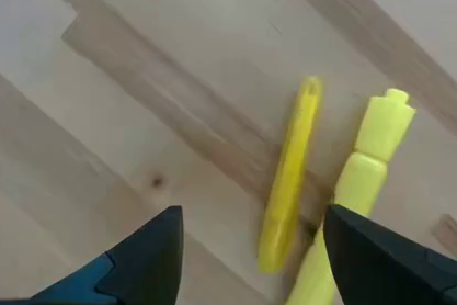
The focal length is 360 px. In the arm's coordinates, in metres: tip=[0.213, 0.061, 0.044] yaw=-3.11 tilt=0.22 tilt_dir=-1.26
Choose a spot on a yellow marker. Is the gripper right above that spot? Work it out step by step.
Yellow marker: pixel (281, 210)
Where the gripper would land: (257, 184)
Offset right in the image ≈ 0.011 m
Offset up in the image ≈ -0.009 m
Image right, in the arm's axes = (cos(yaw), sin(yaw)) = (cos(-3.11), sin(-3.11)) = (-1.000, -0.032)
Image up, in the arm's axes = (-sin(yaw), cos(yaw)) = (0.032, -1.000)
Move = offset right × image right + offset up × image up = 0.011 × (-1.000, -0.032) + (-0.009) × (0.032, -1.000) = (-0.011, 0.009) m
Target = tip + move = (0.213, 0.061) + (-0.011, 0.009) = (0.202, 0.070) m
Distance to move = √((-0.011)² + 0.009²) = 0.014 m
Lined up (within 0.02 m)? 0.014 < 0.02, so yes
